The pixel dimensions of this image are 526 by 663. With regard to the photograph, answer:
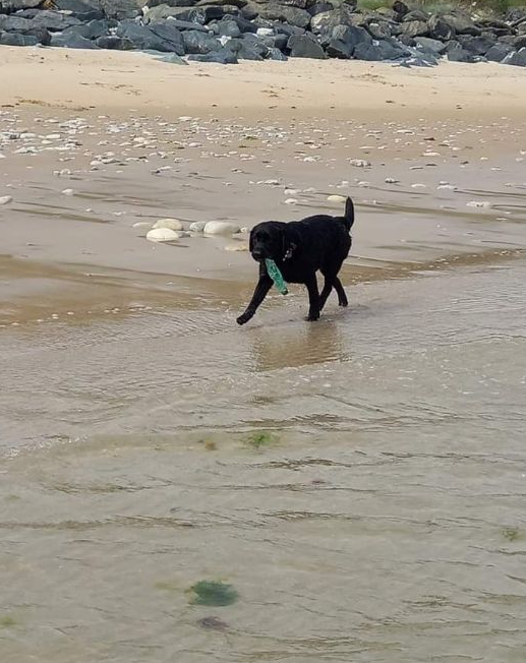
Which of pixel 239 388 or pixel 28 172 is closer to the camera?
pixel 239 388

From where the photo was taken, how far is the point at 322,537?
311cm

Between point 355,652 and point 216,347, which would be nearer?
point 355,652

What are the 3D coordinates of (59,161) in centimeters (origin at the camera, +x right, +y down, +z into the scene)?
(-147, -123, 894)

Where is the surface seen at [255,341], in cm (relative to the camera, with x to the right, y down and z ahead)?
(-3, 4, 506)

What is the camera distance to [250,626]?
8.64ft

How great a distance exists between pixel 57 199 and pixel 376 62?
10.9m

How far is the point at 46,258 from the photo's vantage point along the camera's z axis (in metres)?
6.13

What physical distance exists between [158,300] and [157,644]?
10.2 ft

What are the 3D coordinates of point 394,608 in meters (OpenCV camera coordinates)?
(0.29, 0.61, 2.74)

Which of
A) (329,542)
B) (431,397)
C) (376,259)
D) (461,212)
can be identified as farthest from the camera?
(461,212)

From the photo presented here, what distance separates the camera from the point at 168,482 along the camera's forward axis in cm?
343

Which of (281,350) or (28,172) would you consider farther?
(28,172)

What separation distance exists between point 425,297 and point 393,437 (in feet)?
6.71

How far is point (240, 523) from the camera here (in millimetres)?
3182

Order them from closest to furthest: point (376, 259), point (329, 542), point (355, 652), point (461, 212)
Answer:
1. point (355, 652)
2. point (329, 542)
3. point (376, 259)
4. point (461, 212)

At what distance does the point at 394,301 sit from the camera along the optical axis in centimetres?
582

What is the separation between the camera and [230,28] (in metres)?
17.7

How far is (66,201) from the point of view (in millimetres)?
7560

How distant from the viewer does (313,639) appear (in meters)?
2.59

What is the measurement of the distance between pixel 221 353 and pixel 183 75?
984 centimetres

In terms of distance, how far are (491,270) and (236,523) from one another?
362 cm

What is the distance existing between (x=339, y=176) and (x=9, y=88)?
4.65 m
